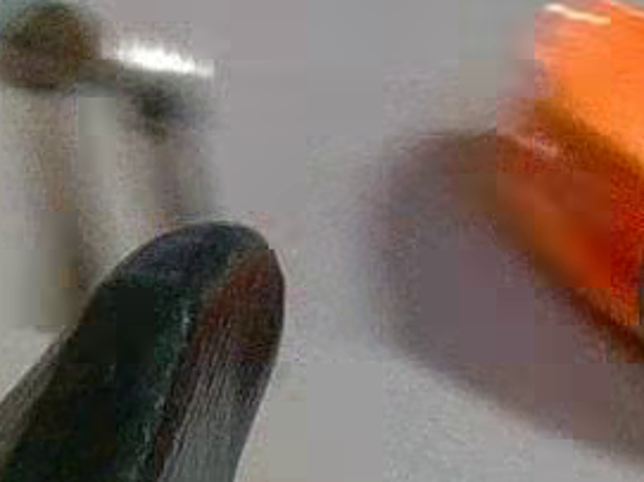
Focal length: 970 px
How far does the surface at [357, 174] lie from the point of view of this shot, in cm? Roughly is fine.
I'd say 34 cm.
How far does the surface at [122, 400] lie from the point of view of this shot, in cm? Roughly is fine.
I'd say 7 cm.
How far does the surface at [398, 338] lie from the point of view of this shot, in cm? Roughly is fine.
I'd say 27 cm.
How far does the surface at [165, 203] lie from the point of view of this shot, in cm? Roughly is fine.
I'd say 30 cm.
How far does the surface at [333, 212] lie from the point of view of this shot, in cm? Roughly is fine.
I'd say 32 cm.
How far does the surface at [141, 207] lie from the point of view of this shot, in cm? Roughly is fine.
I'd say 30 cm.
